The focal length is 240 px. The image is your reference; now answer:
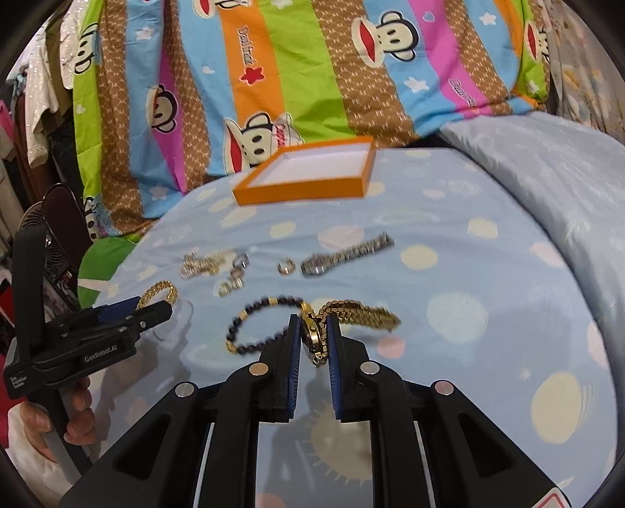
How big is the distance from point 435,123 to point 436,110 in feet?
0.143

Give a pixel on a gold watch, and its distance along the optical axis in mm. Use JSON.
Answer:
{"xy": [313, 336], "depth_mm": 111}

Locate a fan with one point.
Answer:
[43,227]

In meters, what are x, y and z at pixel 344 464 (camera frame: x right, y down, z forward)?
(0.018, 0.115, 0.102)

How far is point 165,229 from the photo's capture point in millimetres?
414

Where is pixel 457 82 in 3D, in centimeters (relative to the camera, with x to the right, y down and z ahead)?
(39.4, -49.5, 43.3)

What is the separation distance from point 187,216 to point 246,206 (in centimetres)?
14.6

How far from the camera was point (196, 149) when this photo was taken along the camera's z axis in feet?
2.003

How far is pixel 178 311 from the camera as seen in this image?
0.232 metres

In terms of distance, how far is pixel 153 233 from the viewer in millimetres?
420

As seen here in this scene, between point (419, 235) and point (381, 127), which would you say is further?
point (381, 127)

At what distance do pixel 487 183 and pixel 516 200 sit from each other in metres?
0.054

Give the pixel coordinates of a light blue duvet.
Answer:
(547, 176)

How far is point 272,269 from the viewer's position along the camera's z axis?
0.794 feet

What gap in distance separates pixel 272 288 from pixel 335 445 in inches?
5.79

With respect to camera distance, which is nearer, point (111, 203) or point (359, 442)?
point (359, 442)

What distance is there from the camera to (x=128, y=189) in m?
0.557

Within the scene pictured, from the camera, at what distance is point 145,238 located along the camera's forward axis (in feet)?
1.361

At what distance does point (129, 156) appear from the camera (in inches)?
19.37

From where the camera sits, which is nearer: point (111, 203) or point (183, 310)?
point (183, 310)
